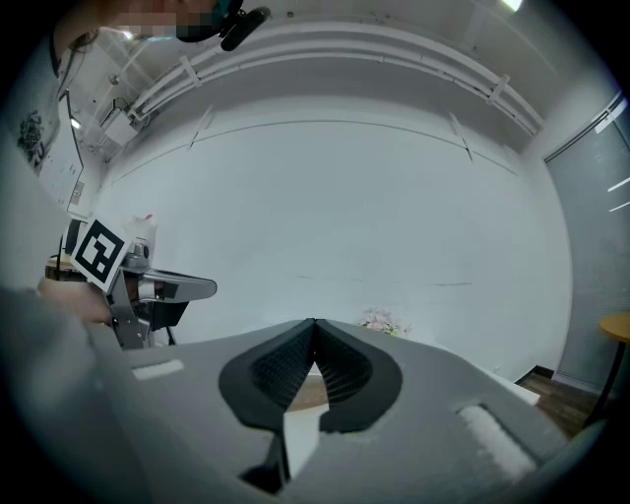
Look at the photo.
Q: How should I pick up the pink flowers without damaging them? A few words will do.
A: Gently, by the stems.
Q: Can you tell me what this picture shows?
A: A fisheye view past a gripper's dark, ridged fingers shows a mostly bare white wall, with another gripper-like device bearing a black-and-white square marker on the left and some pale pink flowers low in the middle.
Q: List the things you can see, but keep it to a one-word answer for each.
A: Gripper, marker, flowers, wall, table, door, floor, hand
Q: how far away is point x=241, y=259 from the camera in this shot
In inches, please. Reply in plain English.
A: The depth is 28.8 in.
